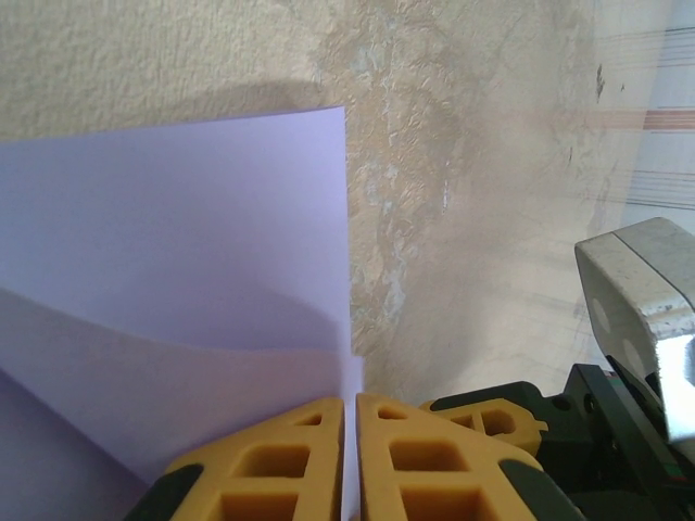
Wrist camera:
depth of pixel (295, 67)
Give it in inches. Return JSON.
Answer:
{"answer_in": 3.5}
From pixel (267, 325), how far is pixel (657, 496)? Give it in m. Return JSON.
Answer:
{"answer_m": 0.110}
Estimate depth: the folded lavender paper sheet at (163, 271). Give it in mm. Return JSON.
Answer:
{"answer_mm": 76}
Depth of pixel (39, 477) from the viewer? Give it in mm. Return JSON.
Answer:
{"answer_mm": 67}
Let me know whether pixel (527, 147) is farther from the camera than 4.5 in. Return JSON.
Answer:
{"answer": true}
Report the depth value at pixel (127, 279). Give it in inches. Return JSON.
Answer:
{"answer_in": 2.8}
